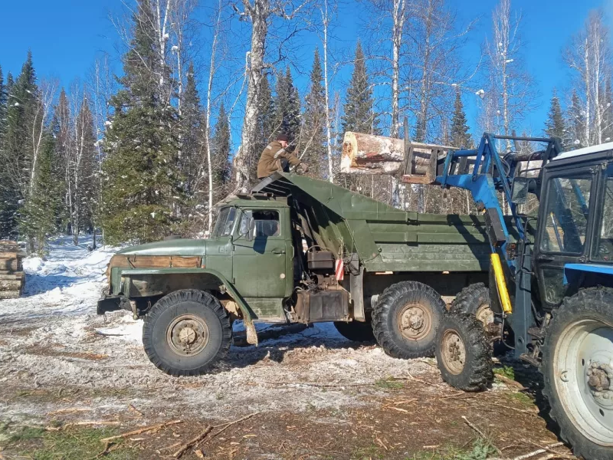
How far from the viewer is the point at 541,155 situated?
637 cm

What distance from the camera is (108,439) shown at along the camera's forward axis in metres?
4.13

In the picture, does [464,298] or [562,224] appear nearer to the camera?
[562,224]

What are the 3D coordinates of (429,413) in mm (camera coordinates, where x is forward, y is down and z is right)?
(4870, 1905, 1276)

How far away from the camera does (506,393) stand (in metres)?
5.46

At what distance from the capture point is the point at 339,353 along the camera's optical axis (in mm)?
7561

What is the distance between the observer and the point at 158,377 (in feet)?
20.1

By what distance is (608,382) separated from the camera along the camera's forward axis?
369cm

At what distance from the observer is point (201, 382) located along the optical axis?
6044 millimetres

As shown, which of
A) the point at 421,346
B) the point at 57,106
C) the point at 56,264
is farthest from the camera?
the point at 57,106

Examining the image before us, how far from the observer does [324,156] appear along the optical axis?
73.0ft

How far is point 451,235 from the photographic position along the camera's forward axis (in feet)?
25.3

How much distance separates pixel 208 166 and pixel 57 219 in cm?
1952

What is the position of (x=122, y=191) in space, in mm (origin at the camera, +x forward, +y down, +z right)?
(18245, -1511, -7195)

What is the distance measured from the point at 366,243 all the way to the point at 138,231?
40.5ft

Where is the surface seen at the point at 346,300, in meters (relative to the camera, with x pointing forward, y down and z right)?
(7.31, 1.11, 0.63)

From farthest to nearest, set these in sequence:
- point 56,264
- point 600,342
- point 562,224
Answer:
point 56,264, point 562,224, point 600,342

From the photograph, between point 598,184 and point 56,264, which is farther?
point 56,264

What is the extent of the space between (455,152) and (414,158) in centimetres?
68

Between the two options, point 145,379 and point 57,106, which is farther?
point 57,106

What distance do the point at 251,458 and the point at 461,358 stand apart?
2968 millimetres

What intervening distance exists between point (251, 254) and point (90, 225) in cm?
4441

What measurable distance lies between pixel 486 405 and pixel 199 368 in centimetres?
356
